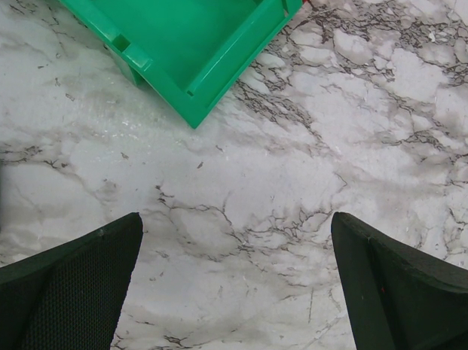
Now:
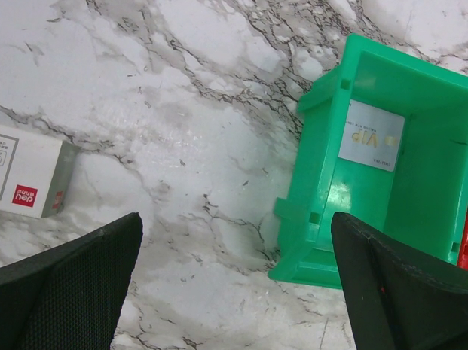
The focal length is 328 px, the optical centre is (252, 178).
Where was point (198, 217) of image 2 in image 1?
[155, 212]
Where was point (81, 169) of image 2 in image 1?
[10, 184]
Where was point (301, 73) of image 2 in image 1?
hidden
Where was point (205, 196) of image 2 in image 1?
[157, 187]
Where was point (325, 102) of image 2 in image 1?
moved
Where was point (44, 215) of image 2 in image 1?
out of view
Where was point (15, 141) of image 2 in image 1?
out of view
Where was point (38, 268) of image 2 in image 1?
on the gripper
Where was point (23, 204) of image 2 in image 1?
out of view
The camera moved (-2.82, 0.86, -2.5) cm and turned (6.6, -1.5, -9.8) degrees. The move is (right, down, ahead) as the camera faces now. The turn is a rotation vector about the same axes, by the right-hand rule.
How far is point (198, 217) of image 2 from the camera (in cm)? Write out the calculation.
Match in image 1: (155, 212)
Lens distortion: small
Without the rotation = (155, 212) rotated by (-6.6, 1.5, 9.8) degrees = (155, 234)
Parallax in x = 155 - 198 = -43 px
Pixels from centre = 155 - 252 = -97 px
Depth = (focal length * move right - pixels from centre * move ahead) / parallax = (328 * (-2.82) - (-97) * (-2.5)) / (-43) = (-924.96 - 242.5) / (-43) = -1167.46 / (-43) = 27.2 cm
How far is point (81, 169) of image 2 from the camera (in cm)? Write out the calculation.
Match in image 1: (10, 184)
Lens distortion: small
Without the rotation = (10, 184) rotated by (-6.6, 1.5, 9.8) degrees = (22, 181)
Parallax in x = 22 - 81 = -59 px
Pixels from centre = 22 - 252 = -230 px
Depth = (focal length * move right - pixels from centre * move ahead) / parallax = (328 * (-2.82) - (-230) * (-2.5)) / (-59) = (-924.96 - 575) / (-59) = -1499.96 / (-59) = 25.4 cm
